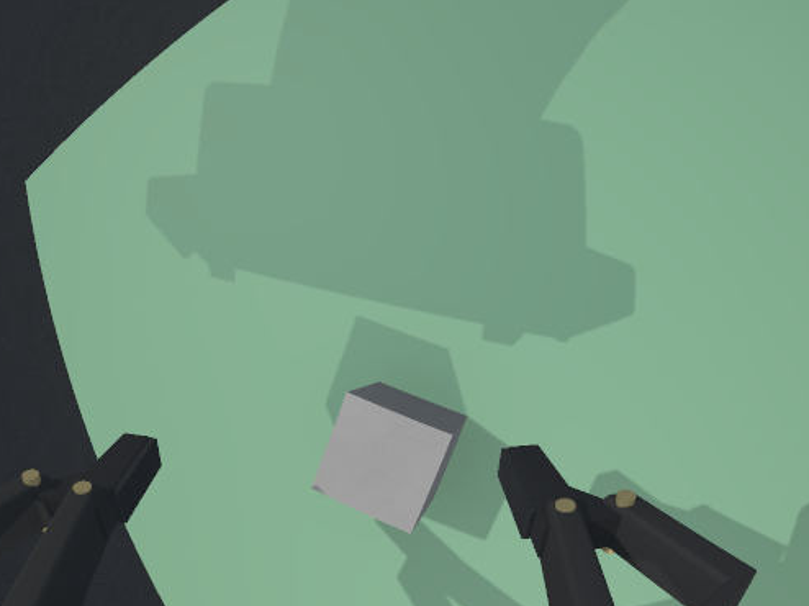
- hand lateral shift for the cube: 0.7in right
- fingertip aim correction toward pixel (731, 76): 6.3in right, 4.6in up
- pixel (356, 505) sideways correction: 0.3in right
